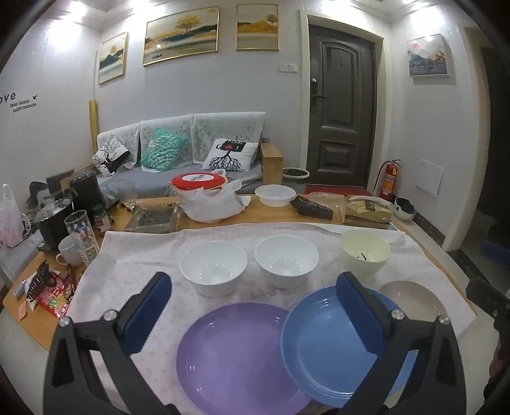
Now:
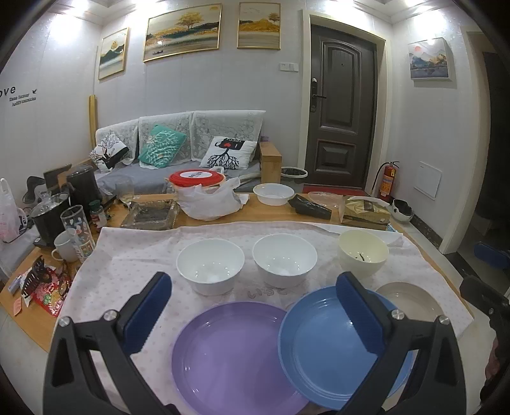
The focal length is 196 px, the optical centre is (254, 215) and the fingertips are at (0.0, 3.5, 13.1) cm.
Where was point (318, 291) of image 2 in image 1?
[320, 291]
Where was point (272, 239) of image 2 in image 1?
[274, 240]
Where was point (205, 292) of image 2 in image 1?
[209, 294]
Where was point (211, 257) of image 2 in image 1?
[214, 259]
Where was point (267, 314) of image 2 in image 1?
[270, 314]
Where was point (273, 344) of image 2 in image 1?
[276, 344]
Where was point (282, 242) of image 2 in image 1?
[285, 243]
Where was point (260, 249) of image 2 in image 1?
[262, 250]
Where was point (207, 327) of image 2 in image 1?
[211, 328]
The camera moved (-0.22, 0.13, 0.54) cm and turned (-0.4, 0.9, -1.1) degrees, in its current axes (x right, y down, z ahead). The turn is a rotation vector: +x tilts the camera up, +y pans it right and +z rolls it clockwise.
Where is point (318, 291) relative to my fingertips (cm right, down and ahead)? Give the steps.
In image 1: (320, 291)
Lens distortion: small
With the camera's turn undone = (320, 291) rotated by (0.4, -0.9, 1.1) degrees = (315, 290)
Parallax in x = 315 − 318 = -3 px, too small to triangulate
Depth by eye ≈ 26.1 cm
Right of the camera ≈ 9.5 cm
Down from the camera ≈ 11.0 cm
From the fingertips = (right, down, depth) − fingertips = (9.5, 11.0, 26.1) − (0.0, 3.5, 13.1) = (9.5, 7.5, 13.0) cm
Would the fingertips close on that exact spot? no
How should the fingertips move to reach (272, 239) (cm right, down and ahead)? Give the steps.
In image 1: (274, 240)
Lens distortion: small
With the camera's turn undone = (274, 240) rotated by (0.4, -0.9, 1.1) degrees = (270, 239)
Parallax in x = 270 − 272 = -2 px, too small to triangulate
Depth by eye ≈ 39.0 cm
Right of the camera = (x − centre x) × depth ÷ focal length = (272 − 254) × 39.0 ÷ 196 = 3.6 cm
Down from the camera = (y − centre y) × depth ÷ focal length = (239 − 215) × 39.0 ÷ 196 = 4.8 cm
From the fingertips = (right, down, depth) − fingertips = (3.6, 4.8, 39.0) − (0.0, 3.5, 13.1) = (3.6, 1.3, 25.9) cm
Would the fingertips close on that exact spot? no
